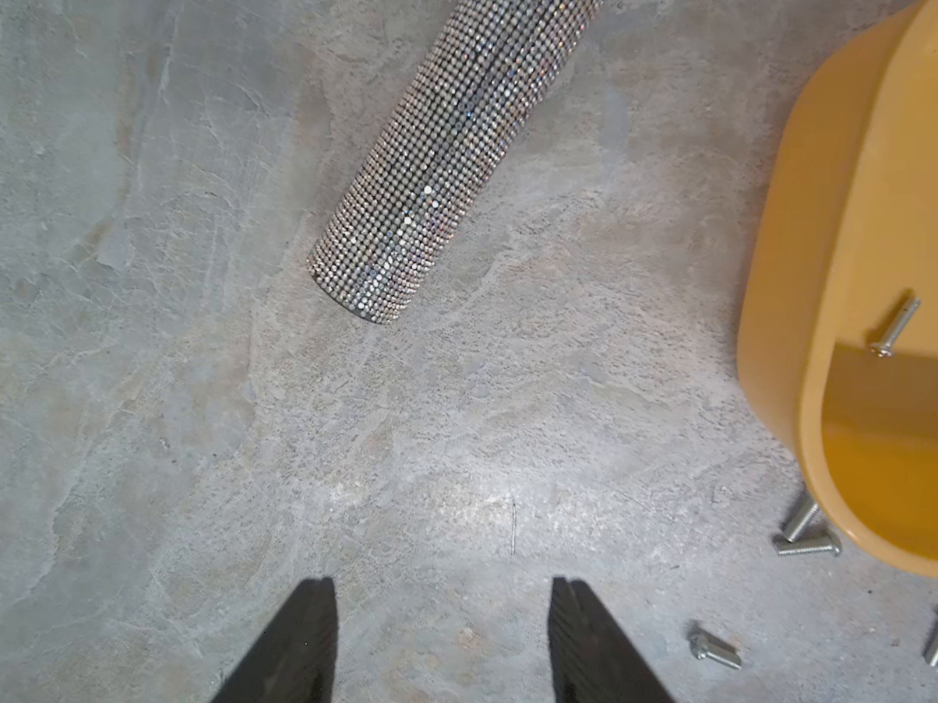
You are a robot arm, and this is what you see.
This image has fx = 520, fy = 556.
Which way should I jog the tool to line it up with the glittery tube, left or right?
Answer: right
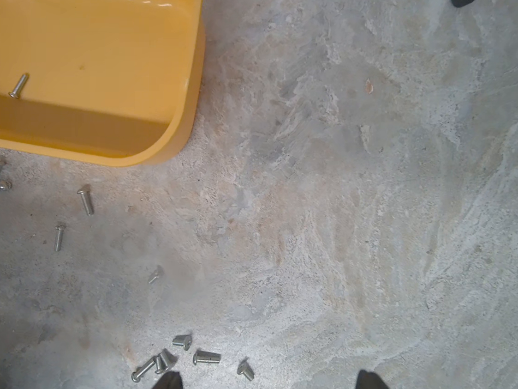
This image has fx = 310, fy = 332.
Which way should I jog the tool to line it up with the single screw @ <18, 86>, left or right?
Answer: left
